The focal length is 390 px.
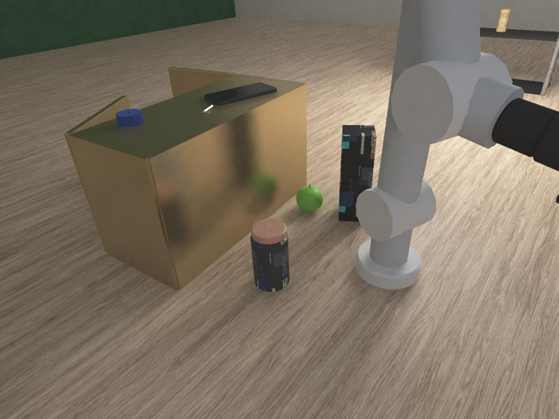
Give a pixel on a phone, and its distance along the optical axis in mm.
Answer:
(240, 93), 867 mm

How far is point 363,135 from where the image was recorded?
0.823 meters

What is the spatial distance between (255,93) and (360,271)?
0.442m

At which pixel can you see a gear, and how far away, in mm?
[129, 117], 732 mm

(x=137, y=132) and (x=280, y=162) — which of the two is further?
(x=280, y=162)

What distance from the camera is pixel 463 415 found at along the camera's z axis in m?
0.536

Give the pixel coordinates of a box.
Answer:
(356, 167)

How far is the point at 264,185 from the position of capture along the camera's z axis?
913mm

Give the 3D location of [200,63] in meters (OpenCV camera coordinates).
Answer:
(-0.496, -0.923, 2.487)

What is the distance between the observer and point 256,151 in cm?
84.8

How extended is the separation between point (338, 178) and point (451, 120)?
68.8 centimetres

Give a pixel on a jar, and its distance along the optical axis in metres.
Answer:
[270, 255], 0.695 metres

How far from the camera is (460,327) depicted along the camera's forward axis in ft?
2.175

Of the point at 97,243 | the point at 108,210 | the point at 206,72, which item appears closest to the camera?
the point at 108,210

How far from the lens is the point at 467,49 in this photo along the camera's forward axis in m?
0.453

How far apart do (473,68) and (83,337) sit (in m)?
0.711

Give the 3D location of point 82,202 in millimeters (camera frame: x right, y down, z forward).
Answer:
(-534, -20, 1067)

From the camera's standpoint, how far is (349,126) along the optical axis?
0.874 metres

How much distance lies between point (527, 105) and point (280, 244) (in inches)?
16.38

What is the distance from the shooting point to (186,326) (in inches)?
27.06

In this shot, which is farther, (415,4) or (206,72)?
(206,72)
